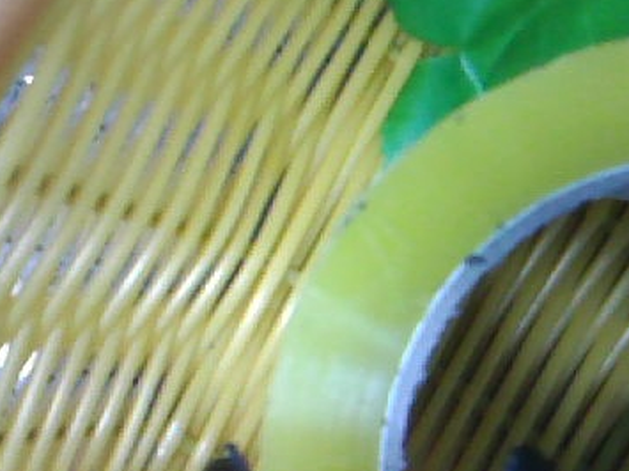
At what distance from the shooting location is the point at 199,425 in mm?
155

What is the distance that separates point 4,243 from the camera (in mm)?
115

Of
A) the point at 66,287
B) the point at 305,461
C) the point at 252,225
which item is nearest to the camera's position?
the point at 305,461

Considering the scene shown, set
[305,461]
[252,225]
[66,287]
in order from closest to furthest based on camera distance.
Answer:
[305,461]
[66,287]
[252,225]

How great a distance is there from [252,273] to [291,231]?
1.0cm

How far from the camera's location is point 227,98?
136 millimetres

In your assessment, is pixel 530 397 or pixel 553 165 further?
pixel 530 397

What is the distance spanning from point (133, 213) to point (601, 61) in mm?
69

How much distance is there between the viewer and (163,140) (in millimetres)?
130

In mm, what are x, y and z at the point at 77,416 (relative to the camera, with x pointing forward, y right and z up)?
(139, -37, -29)

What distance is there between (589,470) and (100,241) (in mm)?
96

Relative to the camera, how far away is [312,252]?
0.515 ft

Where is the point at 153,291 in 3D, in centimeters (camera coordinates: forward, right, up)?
(14.1, -2.6, -0.9)

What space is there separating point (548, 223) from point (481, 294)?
0.018m

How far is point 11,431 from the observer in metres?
0.130

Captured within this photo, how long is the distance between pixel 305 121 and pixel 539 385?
64 millimetres

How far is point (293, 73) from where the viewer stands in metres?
0.145

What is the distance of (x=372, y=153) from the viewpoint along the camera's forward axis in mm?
156

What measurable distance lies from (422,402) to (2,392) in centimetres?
7.2

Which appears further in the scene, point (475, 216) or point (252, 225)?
point (252, 225)

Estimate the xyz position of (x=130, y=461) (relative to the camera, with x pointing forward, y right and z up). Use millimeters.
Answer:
(150, -32, -39)

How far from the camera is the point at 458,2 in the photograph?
149 mm

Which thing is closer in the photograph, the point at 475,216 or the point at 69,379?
the point at 475,216
